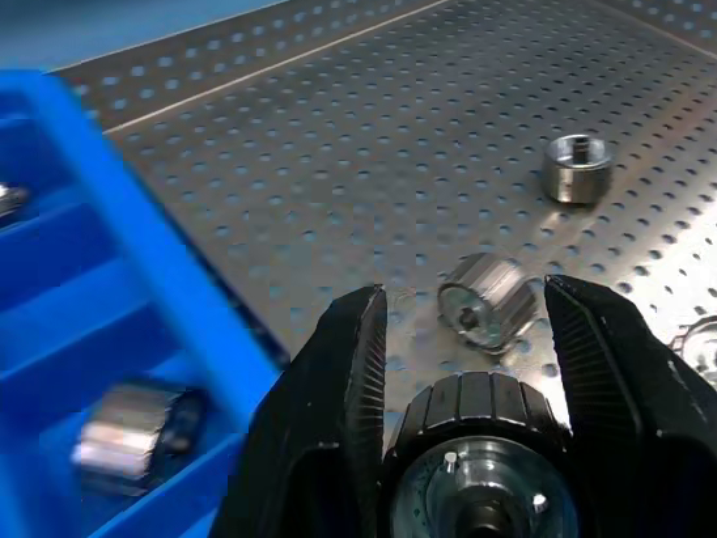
For the metal roller near (487, 296), the width is 3.7 centimetres.
